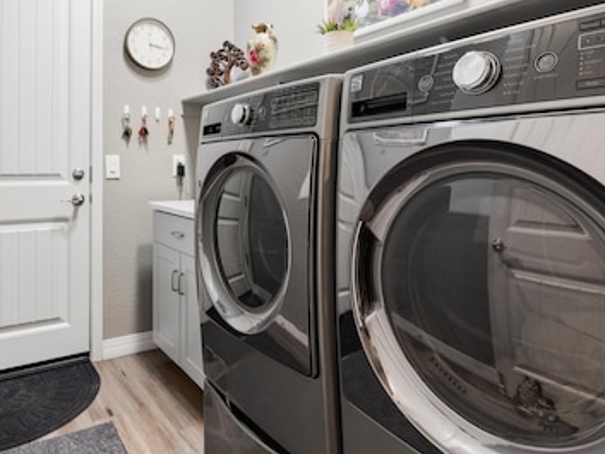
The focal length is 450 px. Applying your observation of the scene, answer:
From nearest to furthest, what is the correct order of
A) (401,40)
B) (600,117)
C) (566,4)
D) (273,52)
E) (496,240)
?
1. (600,117)
2. (496,240)
3. (566,4)
4. (401,40)
5. (273,52)

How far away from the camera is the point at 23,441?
1.62 m

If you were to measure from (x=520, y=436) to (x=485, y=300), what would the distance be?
0.66 feet

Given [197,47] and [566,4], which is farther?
[197,47]

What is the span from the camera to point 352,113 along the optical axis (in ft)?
3.03

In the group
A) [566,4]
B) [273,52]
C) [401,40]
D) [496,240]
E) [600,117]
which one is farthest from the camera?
[273,52]

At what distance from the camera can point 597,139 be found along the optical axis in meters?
0.60

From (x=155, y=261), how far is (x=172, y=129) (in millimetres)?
743

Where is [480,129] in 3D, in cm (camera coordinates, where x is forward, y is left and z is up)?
(70, -26, 15)

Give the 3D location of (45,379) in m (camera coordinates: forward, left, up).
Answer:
(2.06, 1.22, -0.71)

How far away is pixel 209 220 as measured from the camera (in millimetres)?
1411

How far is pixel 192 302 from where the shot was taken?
6.15 ft

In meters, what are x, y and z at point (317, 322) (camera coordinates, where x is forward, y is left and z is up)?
(1.02, -0.02, -0.20)

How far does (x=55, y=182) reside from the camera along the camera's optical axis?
205cm

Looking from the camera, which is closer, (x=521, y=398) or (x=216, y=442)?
(x=521, y=398)

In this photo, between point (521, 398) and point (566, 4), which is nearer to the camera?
point (521, 398)

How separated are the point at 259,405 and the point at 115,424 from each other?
88 cm

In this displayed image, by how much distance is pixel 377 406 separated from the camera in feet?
3.09

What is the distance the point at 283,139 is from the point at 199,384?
4.22 feet

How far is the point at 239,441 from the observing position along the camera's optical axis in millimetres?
1320

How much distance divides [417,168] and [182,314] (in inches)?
56.9

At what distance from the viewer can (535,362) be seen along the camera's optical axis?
2.48 ft

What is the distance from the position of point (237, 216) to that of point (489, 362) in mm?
734
